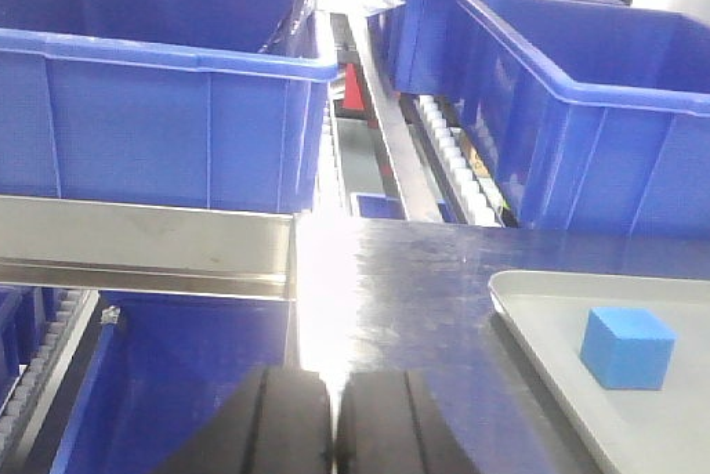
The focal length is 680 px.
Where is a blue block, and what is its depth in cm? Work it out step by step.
Location: (627, 343)
Opposite edges: (618, 387), (636, 308)
Size in pixels = √((636 − 618)² + (387 − 308)²) = 81 px
True size ≈ 4.9 cm
Depth = focal length × true size ÷ size in pixels = 680 × 4.9 ÷ 81 = 41.1 cm
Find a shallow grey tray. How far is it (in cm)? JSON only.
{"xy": [685, 451], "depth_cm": 34.9}
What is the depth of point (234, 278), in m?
0.678
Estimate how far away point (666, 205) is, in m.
0.649
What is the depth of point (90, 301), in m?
1.239
